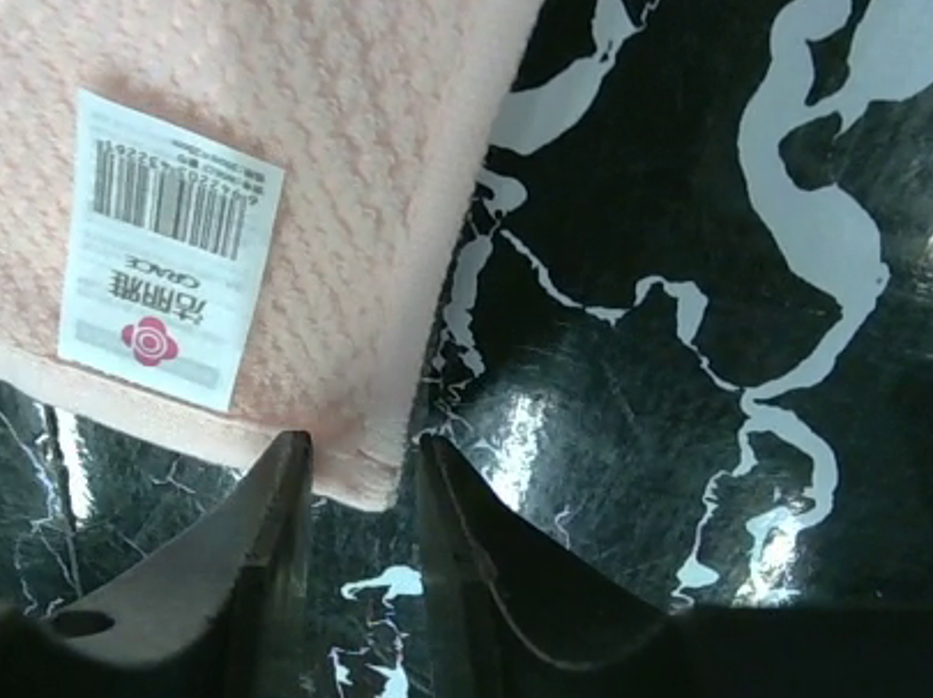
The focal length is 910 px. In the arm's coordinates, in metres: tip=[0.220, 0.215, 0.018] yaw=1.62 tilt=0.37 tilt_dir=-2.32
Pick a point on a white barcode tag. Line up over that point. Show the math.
White barcode tag: at (169, 249)
Where the gripper would land: (367, 443)
Gap right in the image ≈ -0.029 m
Gap up in the image ≈ 0.035 m
Image right, in the arm's axes = (cos(yaw), sin(yaw)) = (cos(1.62), sin(1.62)) = (-0.049, 0.999)
Image up, in the arm's axes = (-sin(yaw), cos(yaw)) = (-0.999, -0.049)
Move = gap right * image right + gap up * image up = -0.029 * (-0.049, 0.999) + 0.035 * (-0.999, -0.049) = (-0.034, -0.031) m
New position = tip + move = (0.220, 0.215) + (-0.034, -0.031) = (0.186, 0.184) m
Length of the move = sqrt((-0.034)^2 + (-0.031)^2) = 0.046 m
Already lined up (within 0.02 m)? 0.046 >= 0.02, so no
